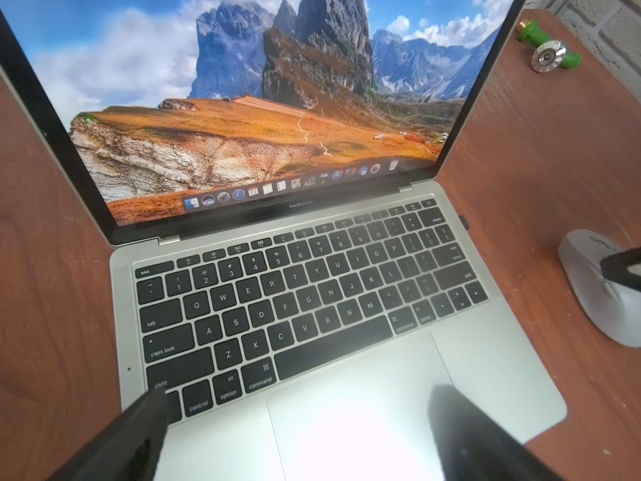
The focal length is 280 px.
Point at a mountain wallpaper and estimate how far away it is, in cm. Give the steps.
Position in the image: (309, 95)
Edge pixels: (69, 131), (491, 47)
Apparent span = √((491 − 69)² + (131 − 47)²) = 430 px
True span ≈ 27.7 cm
Distance from the camera = focal length × true span / apparent span = 280 × 27.7 / 430 = 18.0 cm
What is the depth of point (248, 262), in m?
0.227
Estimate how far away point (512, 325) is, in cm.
24.8
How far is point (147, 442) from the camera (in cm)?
8.1
